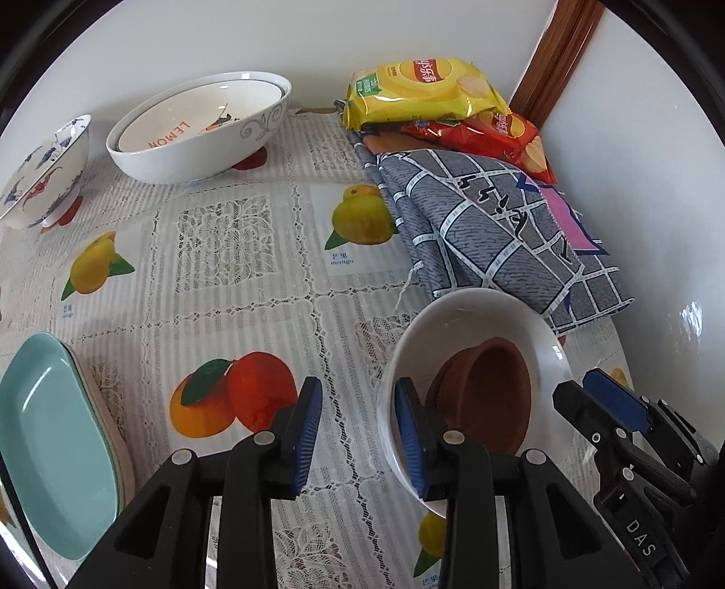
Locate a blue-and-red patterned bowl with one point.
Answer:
(43,181)

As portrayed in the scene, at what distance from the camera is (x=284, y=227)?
0.677ft

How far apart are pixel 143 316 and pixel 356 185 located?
208 millimetres

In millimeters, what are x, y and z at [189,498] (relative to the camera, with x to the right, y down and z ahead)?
(-44, 47, 51)

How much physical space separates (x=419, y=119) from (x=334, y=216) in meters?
0.17

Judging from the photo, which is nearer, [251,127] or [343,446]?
[343,446]

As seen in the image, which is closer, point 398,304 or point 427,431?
point 427,431

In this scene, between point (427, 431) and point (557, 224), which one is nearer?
point (427, 431)

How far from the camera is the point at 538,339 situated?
0.14m

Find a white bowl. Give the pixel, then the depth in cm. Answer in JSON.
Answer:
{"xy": [471, 317], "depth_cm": 14.3}

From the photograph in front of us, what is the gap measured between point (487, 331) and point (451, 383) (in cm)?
4.4

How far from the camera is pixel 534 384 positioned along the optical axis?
143 millimetres

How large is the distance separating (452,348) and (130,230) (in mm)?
271

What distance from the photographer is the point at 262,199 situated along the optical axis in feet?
0.70

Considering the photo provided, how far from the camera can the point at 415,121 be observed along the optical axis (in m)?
0.26

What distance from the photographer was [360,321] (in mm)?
186

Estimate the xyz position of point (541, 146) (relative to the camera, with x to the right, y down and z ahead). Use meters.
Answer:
(0.233, -0.216, 0.248)

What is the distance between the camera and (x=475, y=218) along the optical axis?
16.1 centimetres

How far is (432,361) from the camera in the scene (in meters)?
0.14
